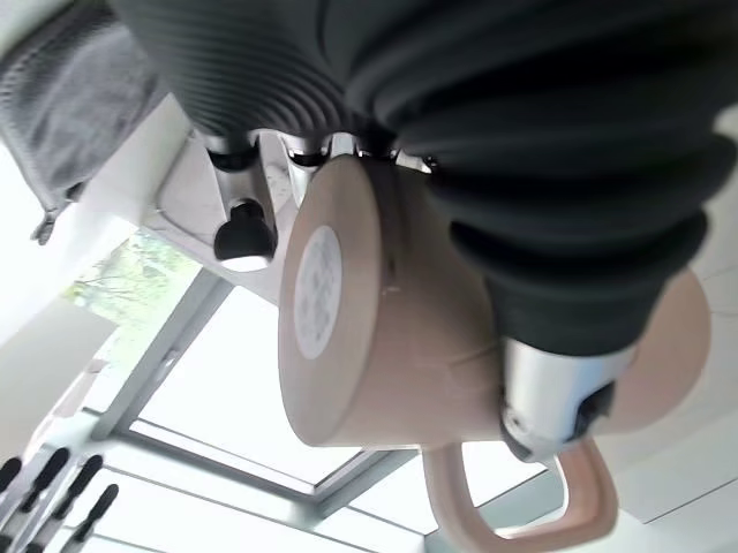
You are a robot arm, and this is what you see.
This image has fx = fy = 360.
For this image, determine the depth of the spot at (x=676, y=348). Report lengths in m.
0.100
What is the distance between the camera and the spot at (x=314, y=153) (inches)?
4.9
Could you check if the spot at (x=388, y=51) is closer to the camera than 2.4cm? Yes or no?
no
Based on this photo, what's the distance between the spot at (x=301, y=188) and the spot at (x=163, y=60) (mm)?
68
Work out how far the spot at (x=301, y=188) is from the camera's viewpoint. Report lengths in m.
0.137
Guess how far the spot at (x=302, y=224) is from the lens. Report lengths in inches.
4.6
